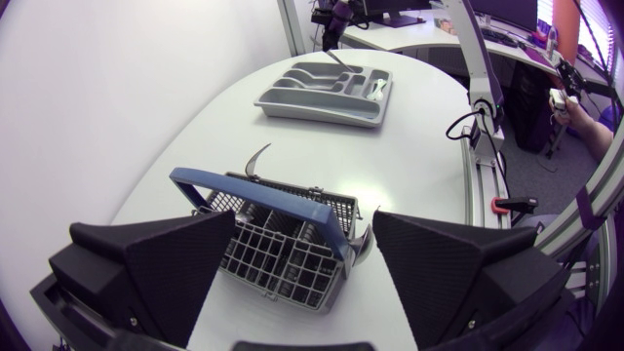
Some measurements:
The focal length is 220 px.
Calculate the distance from the surface at 142,121 to the surface at 269,155.

~18.7 in.

the depth at the surface at 331,61?

~33.2 in.

Is the surface at 269,155 in excess of 11 in from the lens? Return a boolean.

True

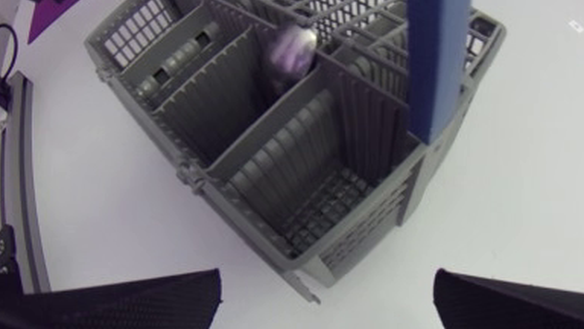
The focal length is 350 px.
Calculate the distance from the surface at 356,160 to the surface at 146,249.

~7.1 in.

the depth at the surface at 146,249?

~10.1 in.

Is the surface at 175,328 in excess of 2 in from the lens? Return a boolean.

True

